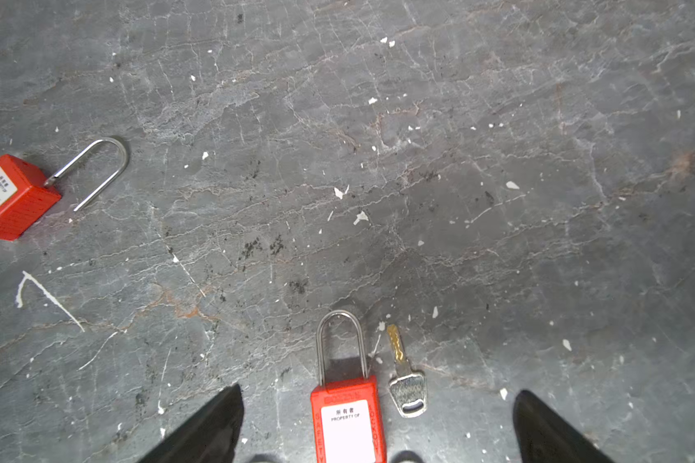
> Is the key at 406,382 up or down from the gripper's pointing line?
down
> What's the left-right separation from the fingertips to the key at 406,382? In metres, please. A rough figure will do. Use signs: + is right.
0.02
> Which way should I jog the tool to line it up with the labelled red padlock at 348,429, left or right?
left
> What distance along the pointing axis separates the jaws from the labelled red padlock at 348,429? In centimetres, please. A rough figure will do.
4
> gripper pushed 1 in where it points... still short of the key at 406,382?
Yep
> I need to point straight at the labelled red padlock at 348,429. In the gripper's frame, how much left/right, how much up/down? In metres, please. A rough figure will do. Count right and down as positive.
(-0.02, 0.07)
